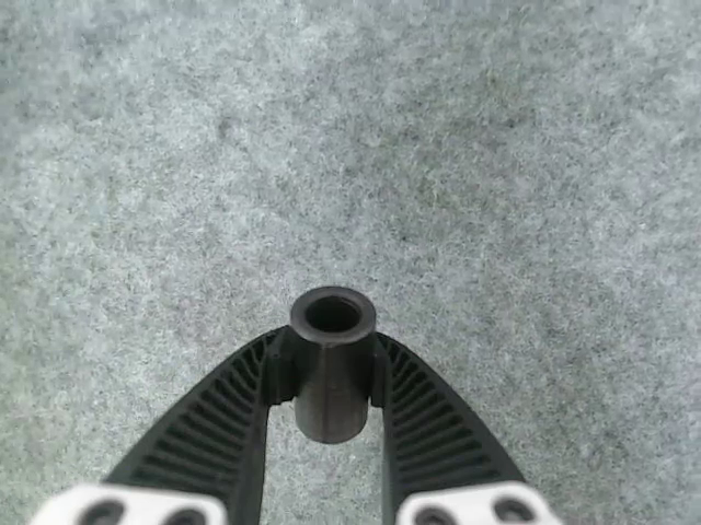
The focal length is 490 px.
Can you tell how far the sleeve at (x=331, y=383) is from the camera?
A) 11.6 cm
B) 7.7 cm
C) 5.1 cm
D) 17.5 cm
A
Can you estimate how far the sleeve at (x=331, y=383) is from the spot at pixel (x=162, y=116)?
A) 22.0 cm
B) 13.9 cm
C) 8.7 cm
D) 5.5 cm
B
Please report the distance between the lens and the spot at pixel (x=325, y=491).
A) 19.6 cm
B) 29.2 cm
A
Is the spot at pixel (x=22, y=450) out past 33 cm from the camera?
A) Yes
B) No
B
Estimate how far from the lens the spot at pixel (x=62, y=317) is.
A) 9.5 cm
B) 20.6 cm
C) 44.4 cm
B
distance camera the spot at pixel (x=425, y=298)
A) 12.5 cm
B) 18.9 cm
B
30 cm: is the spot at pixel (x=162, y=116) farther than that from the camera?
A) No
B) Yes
A
